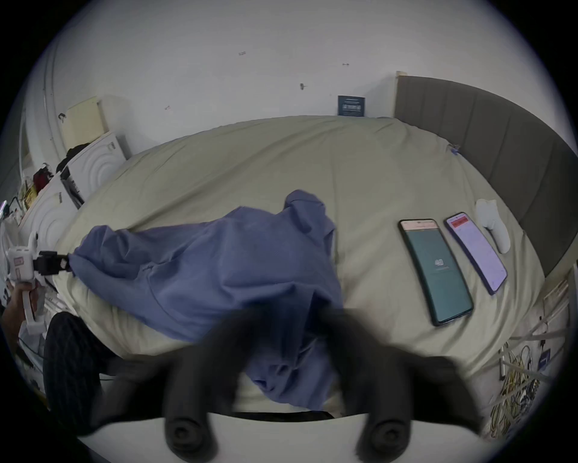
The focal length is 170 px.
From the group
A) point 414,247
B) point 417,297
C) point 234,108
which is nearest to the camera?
point 417,297

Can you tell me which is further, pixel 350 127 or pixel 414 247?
pixel 350 127

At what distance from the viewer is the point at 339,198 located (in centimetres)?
27.8

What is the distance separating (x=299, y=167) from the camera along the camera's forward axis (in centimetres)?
35.4

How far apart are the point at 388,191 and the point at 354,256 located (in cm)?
16.4

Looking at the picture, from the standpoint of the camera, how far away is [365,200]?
0.27 meters

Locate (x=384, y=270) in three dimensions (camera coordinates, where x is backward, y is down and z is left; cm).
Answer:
(-18.4, 4.6, -11.6)

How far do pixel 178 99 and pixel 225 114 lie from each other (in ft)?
1.37

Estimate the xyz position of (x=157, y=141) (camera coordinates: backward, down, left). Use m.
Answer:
(-1.019, -0.759, 1.098)

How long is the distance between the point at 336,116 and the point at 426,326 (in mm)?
993

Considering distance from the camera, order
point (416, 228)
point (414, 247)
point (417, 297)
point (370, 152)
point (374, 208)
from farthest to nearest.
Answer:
point (370, 152), point (374, 208), point (416, 228), point (414, 247), point (417, 297)

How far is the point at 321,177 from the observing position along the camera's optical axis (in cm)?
32.2

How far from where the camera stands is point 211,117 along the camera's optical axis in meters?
0.92

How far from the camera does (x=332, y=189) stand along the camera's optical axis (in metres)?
0.29

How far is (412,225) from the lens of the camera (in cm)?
21.9

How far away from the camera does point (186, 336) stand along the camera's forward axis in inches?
6.79

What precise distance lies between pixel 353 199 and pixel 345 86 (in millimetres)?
1000

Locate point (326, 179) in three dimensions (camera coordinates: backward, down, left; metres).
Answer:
(-0.316, -0.102, -0.072)

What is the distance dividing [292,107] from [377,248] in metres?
1.06

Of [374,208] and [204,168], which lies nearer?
[374,208]

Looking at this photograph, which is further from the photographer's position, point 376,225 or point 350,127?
point 350,127

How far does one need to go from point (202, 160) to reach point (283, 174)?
0.31 meters

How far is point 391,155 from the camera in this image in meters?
0.37
